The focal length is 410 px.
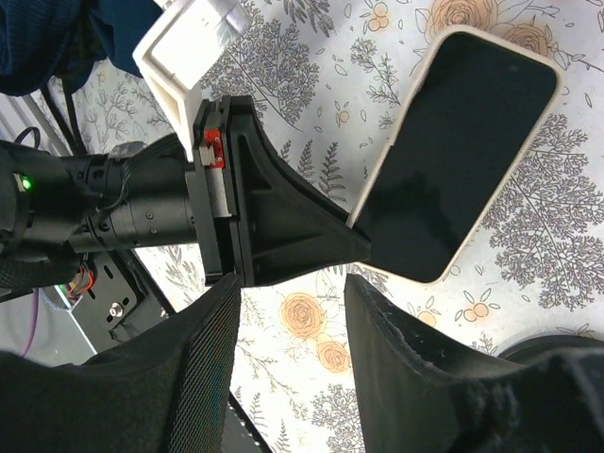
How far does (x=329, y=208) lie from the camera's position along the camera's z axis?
25.4 cm

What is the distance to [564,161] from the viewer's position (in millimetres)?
242

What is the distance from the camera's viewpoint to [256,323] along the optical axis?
1.163ft

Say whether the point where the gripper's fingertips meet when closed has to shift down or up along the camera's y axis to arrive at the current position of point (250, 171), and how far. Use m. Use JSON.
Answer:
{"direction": "up", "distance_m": 0.049}

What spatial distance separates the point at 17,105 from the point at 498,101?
47.8 centimetres

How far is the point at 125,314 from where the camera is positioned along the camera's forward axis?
0.411m

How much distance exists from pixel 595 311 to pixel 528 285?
0.039 m

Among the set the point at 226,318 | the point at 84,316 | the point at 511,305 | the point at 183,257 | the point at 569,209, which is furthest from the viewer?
the point at 84,316

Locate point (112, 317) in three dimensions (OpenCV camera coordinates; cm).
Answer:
(-20.0, 9.6, 42.5)

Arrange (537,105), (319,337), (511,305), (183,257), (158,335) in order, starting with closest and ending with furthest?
(158,335)
(537,105)
(511,305)
(319,337)
(183,257)

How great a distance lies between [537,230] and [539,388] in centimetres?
25.1

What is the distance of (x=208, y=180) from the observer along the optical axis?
204 millimetres

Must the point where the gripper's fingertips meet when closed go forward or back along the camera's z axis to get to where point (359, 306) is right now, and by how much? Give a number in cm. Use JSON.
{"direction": "back", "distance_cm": 3.4}

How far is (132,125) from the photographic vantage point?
377 millimetres

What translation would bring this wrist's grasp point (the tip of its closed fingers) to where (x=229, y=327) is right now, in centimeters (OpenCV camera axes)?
(-1.8, 1.0, -2.9)

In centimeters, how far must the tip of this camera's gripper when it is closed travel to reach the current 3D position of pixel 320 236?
10.1

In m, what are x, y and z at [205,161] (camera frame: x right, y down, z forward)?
(-0.046, -0.031, 0.194)

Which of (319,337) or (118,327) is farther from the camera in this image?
(118,327)

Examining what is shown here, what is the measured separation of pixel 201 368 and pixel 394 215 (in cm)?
18.6

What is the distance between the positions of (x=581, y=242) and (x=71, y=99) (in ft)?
1.456

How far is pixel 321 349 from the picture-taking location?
33.2 cm

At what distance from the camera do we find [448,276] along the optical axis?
28.1 centimetres

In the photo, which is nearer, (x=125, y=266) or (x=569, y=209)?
(x=569, y=209)

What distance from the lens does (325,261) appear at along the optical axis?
0.848 feet

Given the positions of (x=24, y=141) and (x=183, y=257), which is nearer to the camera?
(x=183, y=257)

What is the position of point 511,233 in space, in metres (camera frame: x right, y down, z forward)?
(0.133, 0.005, 0.261)

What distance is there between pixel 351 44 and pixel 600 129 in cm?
16.1
